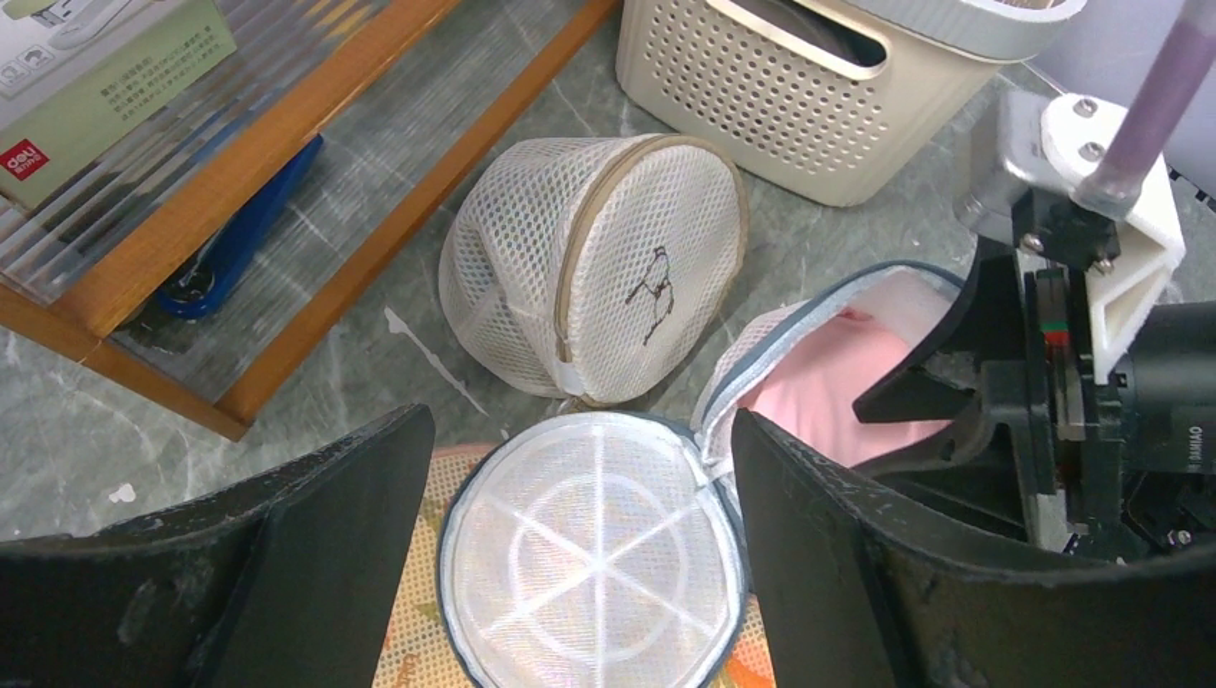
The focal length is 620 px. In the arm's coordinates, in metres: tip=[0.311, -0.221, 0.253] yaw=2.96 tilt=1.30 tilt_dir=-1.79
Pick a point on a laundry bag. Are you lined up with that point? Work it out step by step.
Laundry bag: at (597, 242)
Spot straight below the gripper: (551, 520)
Gap right in the picture ≈ 0.013 m
Gap up in the picture ≈ 0.116 m
Picture right, in the arm's axes = (cos(yaw), sin(yaw)) = (cos(2.96), sin(2.96)) = (-0.984, 0.181)
Picture up, in the arm's axes = (-sin(yaw), cos(yaw)) = (-0.181, -0.984)
Move = gap right × picture right + gap up × picture up = 0.013 × (-0.984, 0.181) + 0.116 × (-0.181, -0.984) = (-0.034, -0.112) m
Target = tip + move = (0.311, -0.221) + (-0.034, -0.112) = (0.277, -0.333) m
Distance to move = √((-0.034)² + (-0.112)²) = 0.117 m
Lined up (within 0.02 m)? 0.117 ≥ 0.02, so no
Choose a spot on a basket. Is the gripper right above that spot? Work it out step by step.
Basket: at (816, 86)
Spot straight below the gripper: (551, 520)
Gap right in the picture ≈ 0.152 m
Gap up in the picture ≈ 0.261 m
Picture right, in the arm's axes = (cos(yaw), sin(yaw)) = (cos(2.96), sin(2.96)) = (-0.984, 0.181)
Picture up, in the arm's axes = (-sin(yaw), cos(yaw)) = (-0.181, -0.984)
Move = gap right × picture right + gap up × picture up = 0.152 × (-0.984, 0.181) + 0.261 × (-0.181, -0.984) = (-0.197, -0.229) m
Target = tip + move = (0.311, -0.221) + (-0.197, -0.229) = (0.114, -0.450) m
Distance to move = √((-0.197)² + (-0.229)²) = 0.302 m
Lined up (within 0.02 m)? 0.302 ≥ 0.02, so no
